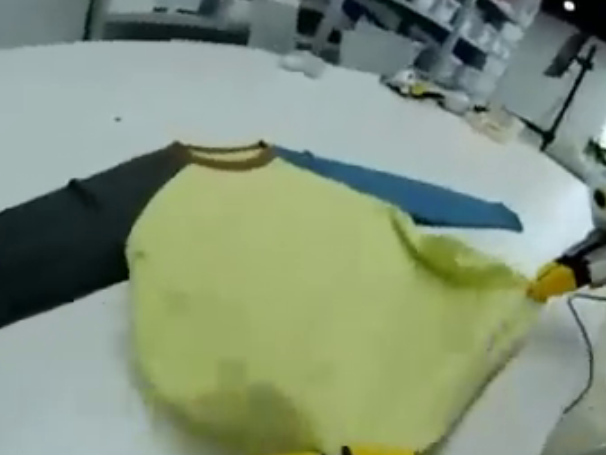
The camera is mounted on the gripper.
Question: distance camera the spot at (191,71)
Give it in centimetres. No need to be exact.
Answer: 75cm

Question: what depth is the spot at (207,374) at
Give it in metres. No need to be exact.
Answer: 0.21m

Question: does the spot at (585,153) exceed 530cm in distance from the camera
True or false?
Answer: False

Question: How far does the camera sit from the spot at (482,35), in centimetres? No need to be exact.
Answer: 358cm

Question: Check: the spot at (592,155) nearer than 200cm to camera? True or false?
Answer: False

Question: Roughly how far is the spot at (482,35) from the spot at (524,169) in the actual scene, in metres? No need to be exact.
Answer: 3.49m

